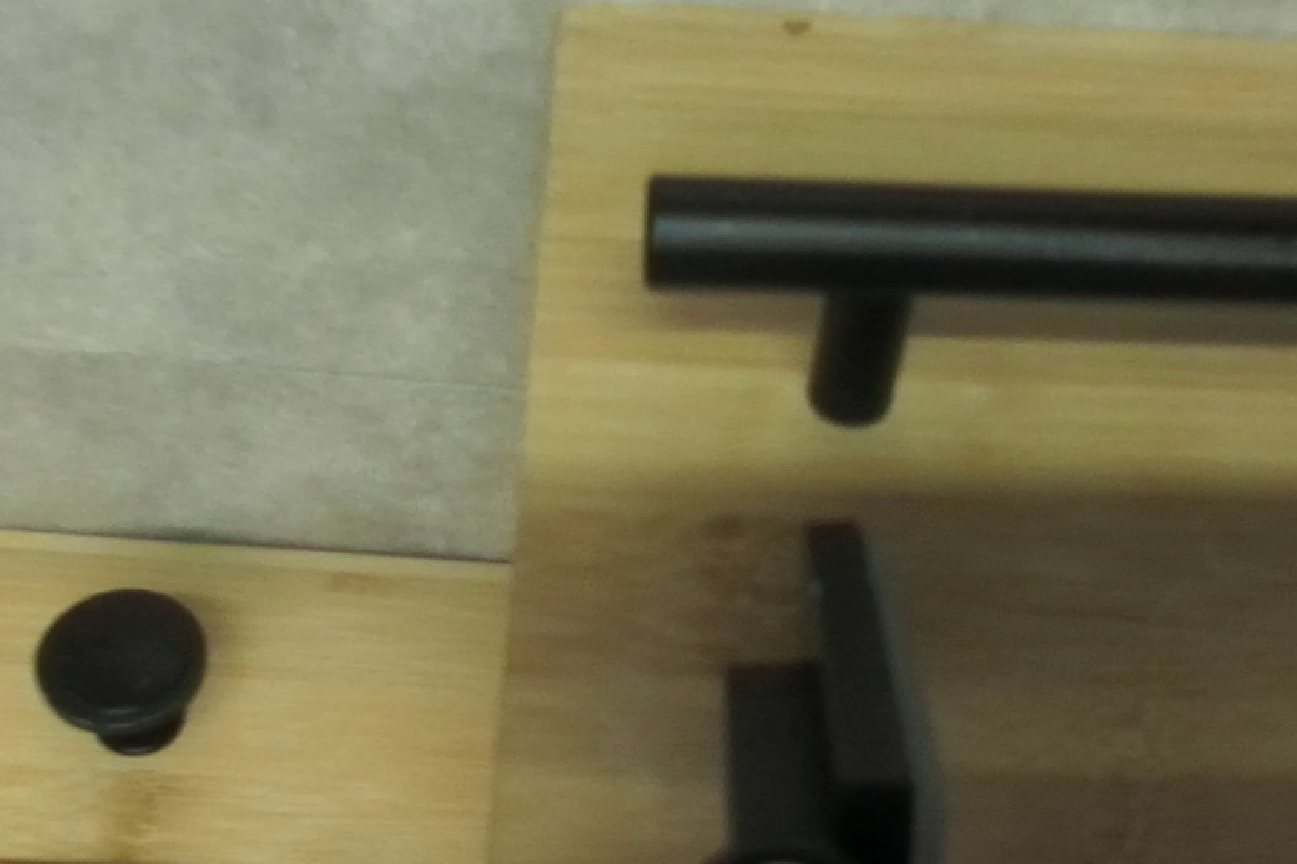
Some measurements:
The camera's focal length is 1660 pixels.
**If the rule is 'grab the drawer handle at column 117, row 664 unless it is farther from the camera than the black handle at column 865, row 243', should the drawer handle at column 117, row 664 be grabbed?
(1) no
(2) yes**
1

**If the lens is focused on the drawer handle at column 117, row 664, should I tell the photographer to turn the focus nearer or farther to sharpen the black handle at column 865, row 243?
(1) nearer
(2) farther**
1

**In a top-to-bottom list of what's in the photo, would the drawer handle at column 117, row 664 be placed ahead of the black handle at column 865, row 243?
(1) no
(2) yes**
1

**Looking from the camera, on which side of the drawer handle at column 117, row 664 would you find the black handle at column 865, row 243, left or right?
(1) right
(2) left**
1

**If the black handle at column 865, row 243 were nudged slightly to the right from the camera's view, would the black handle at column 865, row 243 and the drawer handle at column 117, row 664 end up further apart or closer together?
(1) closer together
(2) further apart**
2

